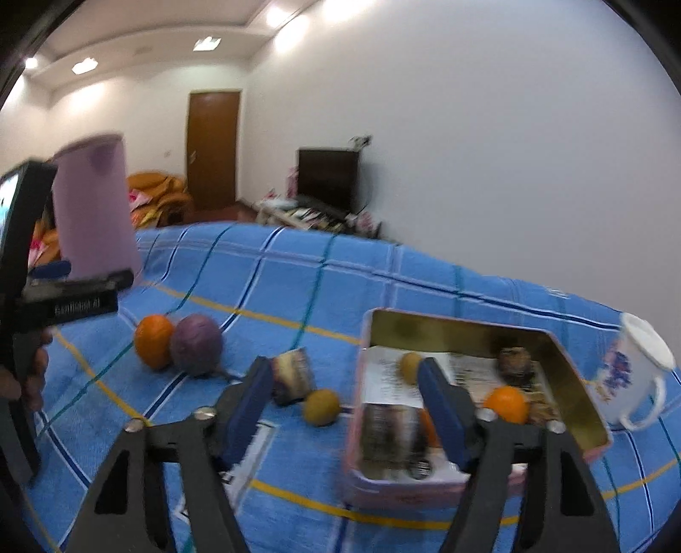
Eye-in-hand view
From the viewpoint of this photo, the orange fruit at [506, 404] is 6 inches away.
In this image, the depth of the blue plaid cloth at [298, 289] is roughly 11 inches.
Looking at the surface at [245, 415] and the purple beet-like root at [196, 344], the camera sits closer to the surface at [245, 415].
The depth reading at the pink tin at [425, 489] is 4 inches.
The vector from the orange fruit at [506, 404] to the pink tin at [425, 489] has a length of 4 inches.
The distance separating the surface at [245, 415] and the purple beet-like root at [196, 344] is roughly 5 inches.
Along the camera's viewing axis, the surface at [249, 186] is 141 inches out.
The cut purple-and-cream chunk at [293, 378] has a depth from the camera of 7 inches.
